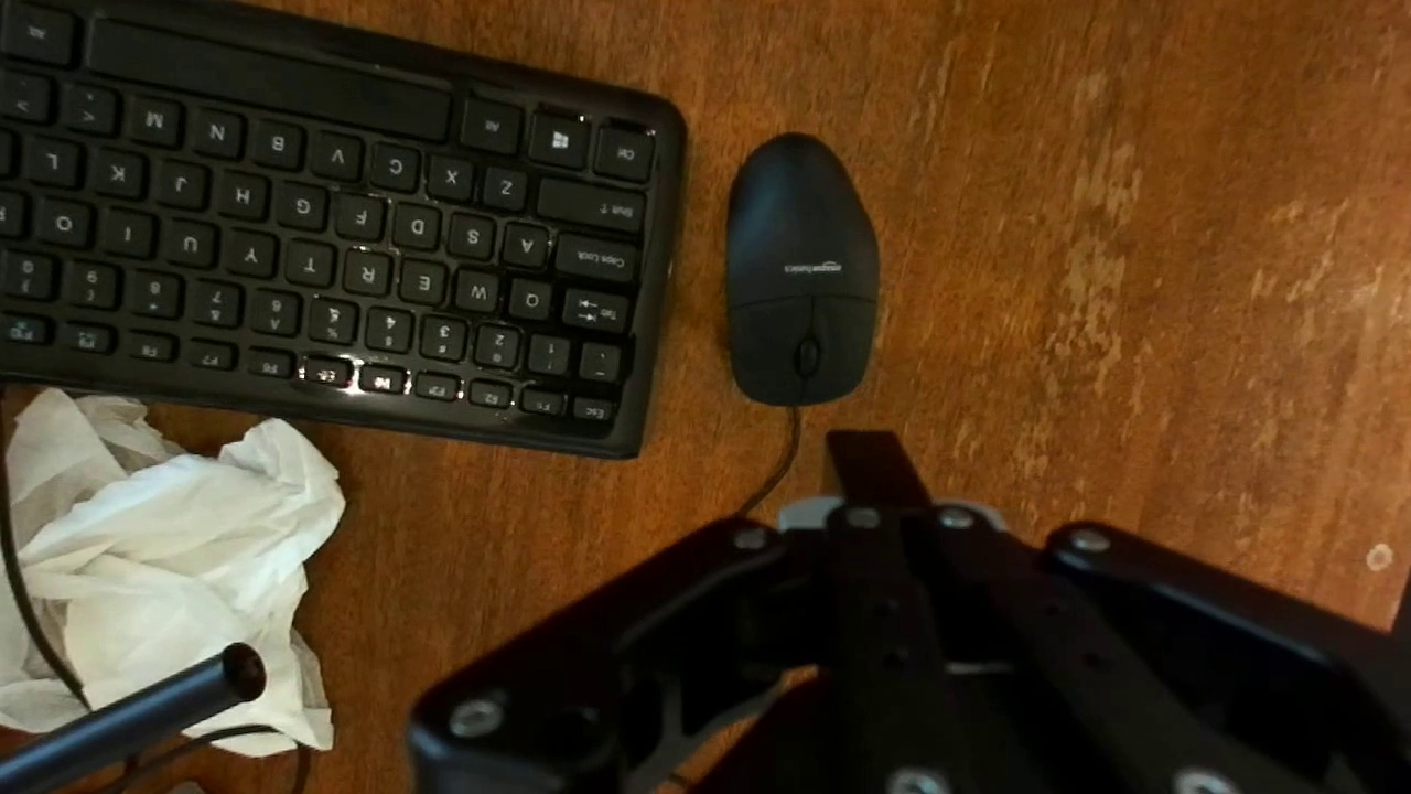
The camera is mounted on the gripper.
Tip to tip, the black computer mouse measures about 106 mm.
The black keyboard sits 280 mm from the camera.
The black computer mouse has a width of 57 mm.
